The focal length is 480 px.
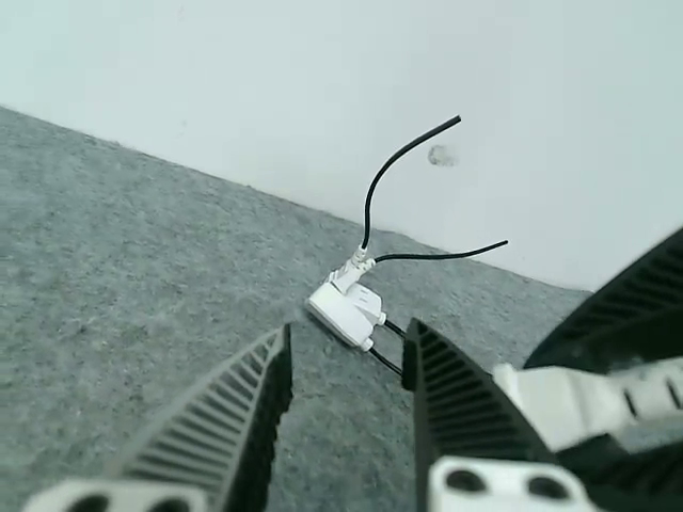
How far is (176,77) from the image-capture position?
16.03 inches

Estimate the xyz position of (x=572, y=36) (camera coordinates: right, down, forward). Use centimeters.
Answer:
(22.1, -20.8, 45.7)

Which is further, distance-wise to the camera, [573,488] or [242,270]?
[242,270]

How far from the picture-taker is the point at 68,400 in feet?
0.746

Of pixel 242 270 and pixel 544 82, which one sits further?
pixel 544 82

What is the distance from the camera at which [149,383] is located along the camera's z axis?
10.05 inches

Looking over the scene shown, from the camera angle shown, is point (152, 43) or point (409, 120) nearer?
point (152, 43)

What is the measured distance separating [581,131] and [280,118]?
1.085 feet

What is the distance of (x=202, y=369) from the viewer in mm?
278

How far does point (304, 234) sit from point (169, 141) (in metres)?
0.149

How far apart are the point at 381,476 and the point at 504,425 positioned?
8.45 inches

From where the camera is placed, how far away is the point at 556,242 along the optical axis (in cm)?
62.9

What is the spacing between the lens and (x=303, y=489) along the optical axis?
0.250 metres

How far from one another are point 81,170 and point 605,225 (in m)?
0.609

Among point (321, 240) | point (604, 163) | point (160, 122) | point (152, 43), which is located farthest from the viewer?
point (604, 163)

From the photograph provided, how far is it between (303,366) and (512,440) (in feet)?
0.805

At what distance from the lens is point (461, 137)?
501mm

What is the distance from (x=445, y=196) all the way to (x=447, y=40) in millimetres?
166

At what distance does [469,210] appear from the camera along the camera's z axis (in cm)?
56.1

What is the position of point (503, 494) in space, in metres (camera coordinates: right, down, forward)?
(0.024, 0.035, 0.071)

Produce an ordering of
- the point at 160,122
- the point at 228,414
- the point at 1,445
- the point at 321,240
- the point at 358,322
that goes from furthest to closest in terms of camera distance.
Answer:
the point at 321,240, the point at 160,122, the point at 358,322, the point at 1,445, the point at 228,414

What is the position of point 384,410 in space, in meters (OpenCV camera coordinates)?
(0.031, 0.104, 0.327)

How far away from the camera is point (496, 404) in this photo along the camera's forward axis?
0.095 metres
